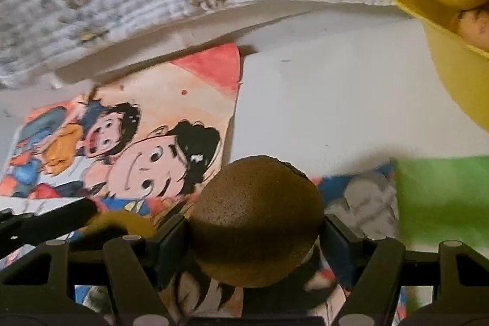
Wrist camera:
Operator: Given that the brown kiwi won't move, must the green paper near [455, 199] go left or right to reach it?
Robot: left
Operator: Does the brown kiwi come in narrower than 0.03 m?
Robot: No.
